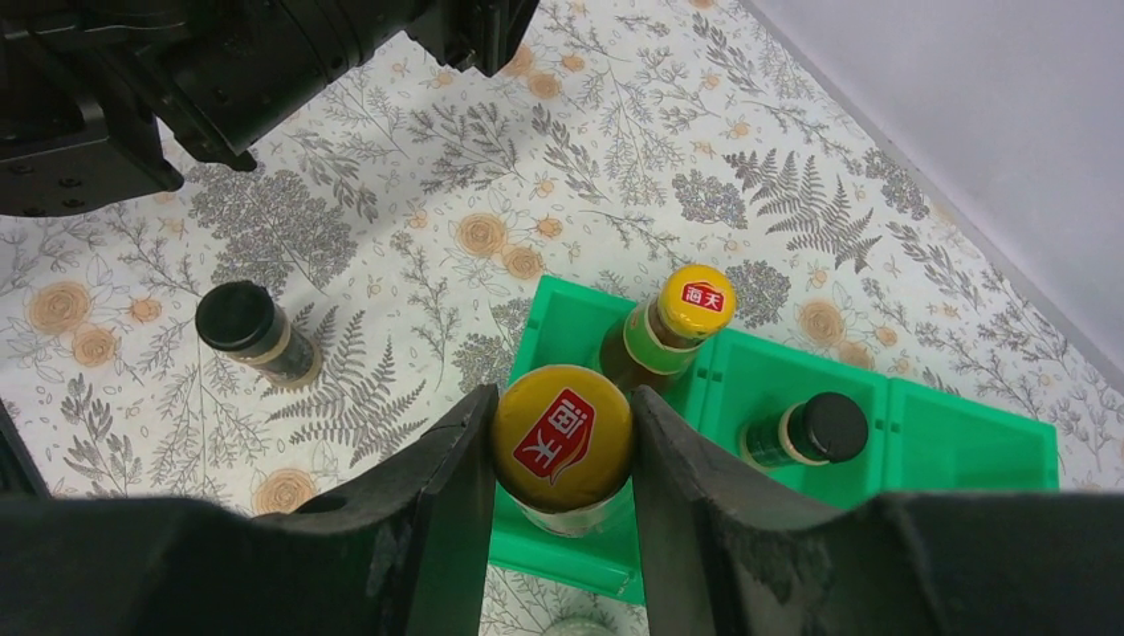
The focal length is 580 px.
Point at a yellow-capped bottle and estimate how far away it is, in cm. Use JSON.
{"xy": [650, 345], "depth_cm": 28.5}
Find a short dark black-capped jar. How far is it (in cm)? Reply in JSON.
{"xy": [244, 327], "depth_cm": 31.0}
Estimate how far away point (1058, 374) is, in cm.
48.7
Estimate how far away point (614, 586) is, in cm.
35.4
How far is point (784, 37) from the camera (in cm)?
57.4
